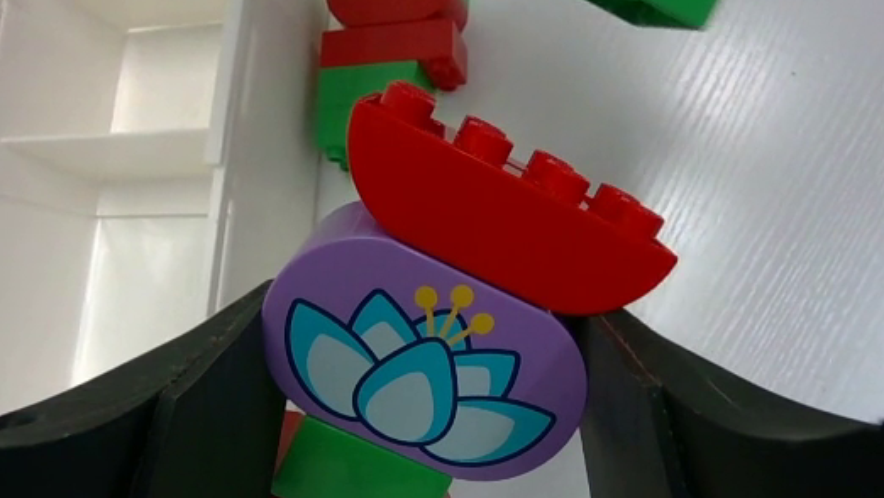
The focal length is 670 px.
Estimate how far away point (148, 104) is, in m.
0.360
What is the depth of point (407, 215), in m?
0.116
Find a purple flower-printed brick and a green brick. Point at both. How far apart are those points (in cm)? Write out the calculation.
Purple flower-printed brick: pixel (392, 346), depth ≈ 12.0 cm
Green brick: pixel (336, 473), depth ≈ 13.0 cm
Gap across the image ≈ 2.9 cm
Depth gap = 13.0 − 12.0 = 1.0 cm
Total distance = √(gap across the image² + depth gap²) = √(2.9² + 1.0²) = 3.1 cm
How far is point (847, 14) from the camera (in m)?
0.288
